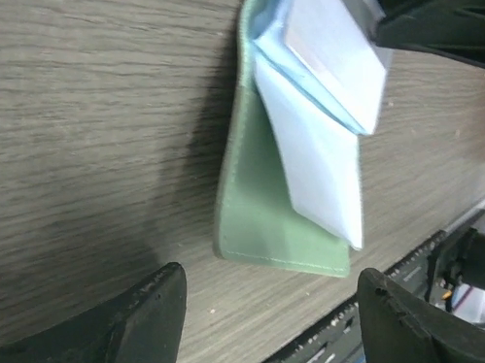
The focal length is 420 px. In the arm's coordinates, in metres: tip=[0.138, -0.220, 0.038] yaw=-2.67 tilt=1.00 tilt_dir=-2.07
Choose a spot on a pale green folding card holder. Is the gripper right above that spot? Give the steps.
Pale green folding card holder: pixel (266, 236)
Where the gripper would land: (209, 252)
Offset right in the image ~ 0.009 m
Offset up in the image ~ 0.009 m
Image right, in the arm's axes = (cos(yaw), sin(yaw)) = (cos(-2.67), sin(-2.67)) = (-0.891, -0.454)
Image up, in the arm's axes = (-sin(yaw), cos(yaw)) = (0.454, -0.891)
Move = offset right * image right + offset up * image up = 0.009 * (-0.891, -0.454) + 0.009 * (0.454, -0.891) = (-0.004, -0.012) m
New position = tip + move = (0.138, -0.220) + (-0.004, -0.012) = (0.134, -0.232) m
Distance to move = sqrt((-0.004)**2 + (-0.012)**2) = 0.013 m
Lined up (within 0.02 m)? 0.013 < 0.02, so yes
